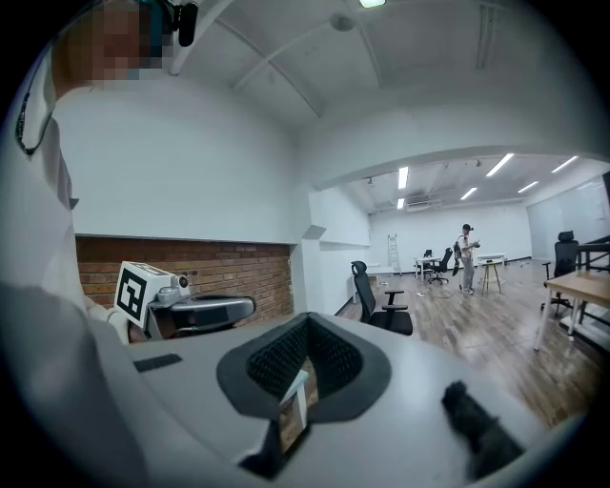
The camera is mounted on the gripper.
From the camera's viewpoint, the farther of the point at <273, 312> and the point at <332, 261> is the point at <332, 261>.
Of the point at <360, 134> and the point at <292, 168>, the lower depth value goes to the point at <360, 134>.
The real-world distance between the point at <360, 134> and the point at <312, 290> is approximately 7 ft.
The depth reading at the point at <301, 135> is 6 ft.
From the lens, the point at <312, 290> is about 6 ft away.
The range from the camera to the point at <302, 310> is 6 ft.
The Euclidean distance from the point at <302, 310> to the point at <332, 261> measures 5 ft.
